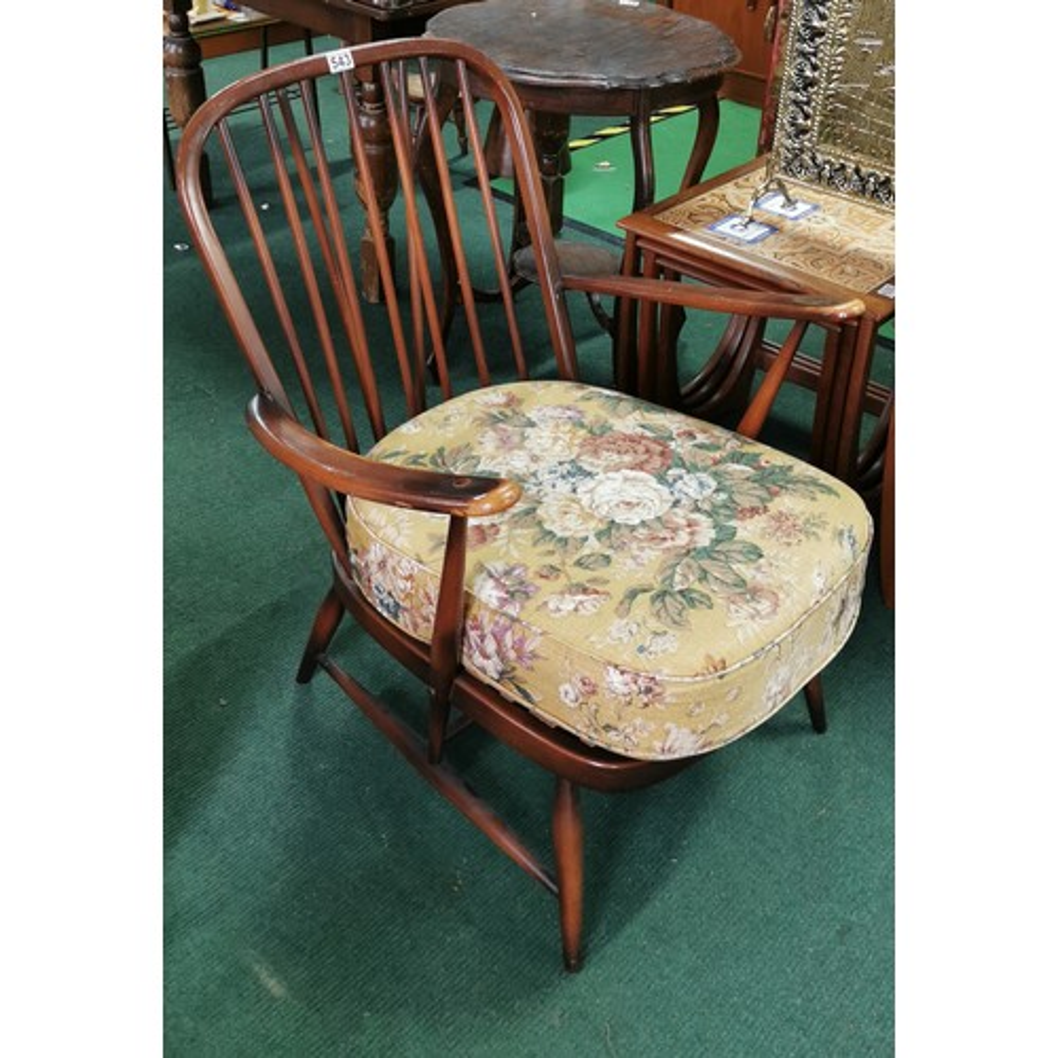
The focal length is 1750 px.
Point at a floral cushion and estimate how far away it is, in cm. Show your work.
Pixel: (623, 566)
Edge pixels: (352, 502), (851, 625)
Span in pixels = sqrt((851 - 352)^2 + (625 - 502)^2) = 514 px
True span: about 52.3 cm
Depth = focal length * true span / span in pixels = 1750 * 52.3 / 514 = 178.1 cm
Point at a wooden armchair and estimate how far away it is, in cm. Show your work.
Pixel: (502, 453)
Edge pixels: (248, 79), (705, 752)
Span in pixels = sqrt((705 - 248)^2 + (752 - 79)^2) = 813 px
True span: about 86.2 cm
Depth = focal length * true span / span in pixels = 1750 * 86.2 / 813 = 185.5 cm
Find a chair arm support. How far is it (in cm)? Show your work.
Pixel: (718, 299)
Edge pixels: (561, 280), (864, 312)
Span in pixels = sqrt((864 - 561)^2 + (312 - 280)^2) = 305 px
True span: about 33.5 cm
Depth = focal length * true span / span in pixels = 1750 * 33.5 / 305 = 192.2 cm
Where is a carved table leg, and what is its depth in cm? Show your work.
Pixel: (377, 180)
Edge pixels: (373, 77), (375, 301)
Span in pixels = sqrt((375 - 373)^2 + (301 - 77)^2) = 224 px
True span: about 35.6 cm
Depth = focal length * true span / span in pixels = 1750 * 35.6 / 224 = 278.1 cm
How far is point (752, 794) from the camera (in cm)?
209.5
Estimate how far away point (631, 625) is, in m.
1.698
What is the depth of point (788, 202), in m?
2.315
